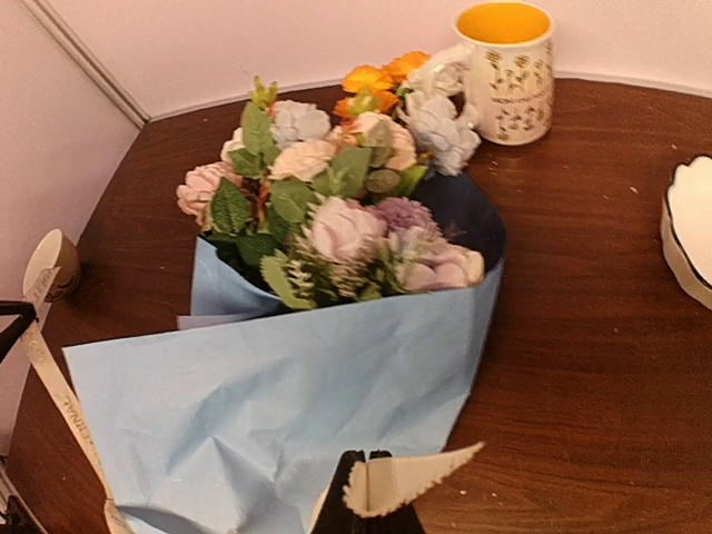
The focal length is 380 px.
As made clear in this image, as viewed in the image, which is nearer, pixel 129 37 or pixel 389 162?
pixel 389 162

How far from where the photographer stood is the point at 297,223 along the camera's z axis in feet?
0.96

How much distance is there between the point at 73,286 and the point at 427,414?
0.53 m

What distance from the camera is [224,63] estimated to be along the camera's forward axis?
0.51 meters

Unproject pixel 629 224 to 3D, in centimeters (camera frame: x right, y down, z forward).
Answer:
(23.0, -3.5, 26.7)

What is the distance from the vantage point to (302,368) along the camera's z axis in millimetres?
203

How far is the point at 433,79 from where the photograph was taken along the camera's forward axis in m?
0.28

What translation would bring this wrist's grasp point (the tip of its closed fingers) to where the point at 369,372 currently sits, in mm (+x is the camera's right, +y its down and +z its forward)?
(3, 8, 121)

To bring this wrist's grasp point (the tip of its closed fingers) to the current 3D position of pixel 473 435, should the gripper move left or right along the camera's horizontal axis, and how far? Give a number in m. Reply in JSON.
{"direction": "right", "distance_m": 0.077}

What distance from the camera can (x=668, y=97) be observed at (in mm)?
307

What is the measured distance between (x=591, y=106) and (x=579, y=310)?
23.8 cm

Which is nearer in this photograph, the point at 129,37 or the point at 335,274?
the point at 335,274

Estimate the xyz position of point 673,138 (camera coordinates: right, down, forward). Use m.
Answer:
(0.326, -0.132, 0.284)

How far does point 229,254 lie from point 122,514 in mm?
234

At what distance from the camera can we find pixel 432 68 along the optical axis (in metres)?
0.27

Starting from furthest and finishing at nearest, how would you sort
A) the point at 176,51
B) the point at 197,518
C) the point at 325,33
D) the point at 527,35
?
the point at 176,51
the point at 325,33
the point at 527,35
the point at 197,518

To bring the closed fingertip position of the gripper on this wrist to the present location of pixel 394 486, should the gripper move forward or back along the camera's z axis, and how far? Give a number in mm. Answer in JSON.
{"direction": "back", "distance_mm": 20}

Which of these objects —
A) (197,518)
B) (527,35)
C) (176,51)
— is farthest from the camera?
(176,51)

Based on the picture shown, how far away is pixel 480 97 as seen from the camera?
0.976ft

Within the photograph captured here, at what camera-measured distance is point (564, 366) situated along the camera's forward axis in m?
0.24

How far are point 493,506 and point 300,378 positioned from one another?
6.32 inches

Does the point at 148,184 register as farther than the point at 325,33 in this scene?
Yes

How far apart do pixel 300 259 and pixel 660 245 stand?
289 mm

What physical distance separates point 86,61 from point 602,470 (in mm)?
913

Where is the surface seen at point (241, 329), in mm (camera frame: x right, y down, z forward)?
(-65, 36, 197)

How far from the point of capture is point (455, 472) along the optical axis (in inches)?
9.08

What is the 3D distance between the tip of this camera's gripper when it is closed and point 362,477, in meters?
0.02
